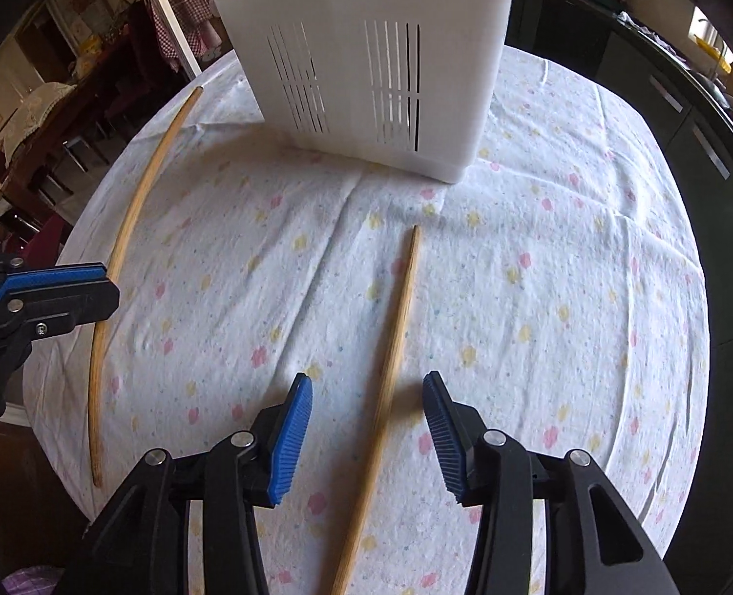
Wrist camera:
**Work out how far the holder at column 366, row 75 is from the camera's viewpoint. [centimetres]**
11.2 centimetres, roughly.

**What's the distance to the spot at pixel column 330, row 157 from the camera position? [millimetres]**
The depth is 177 millimetres.

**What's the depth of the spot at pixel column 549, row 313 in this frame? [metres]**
0.131 metres.

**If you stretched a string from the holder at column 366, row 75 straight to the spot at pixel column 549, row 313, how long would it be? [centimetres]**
Looks like 14.4 centimetres.

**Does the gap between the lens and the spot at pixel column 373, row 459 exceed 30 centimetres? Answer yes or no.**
No.

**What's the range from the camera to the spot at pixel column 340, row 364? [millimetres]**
Around 132 millimetres.

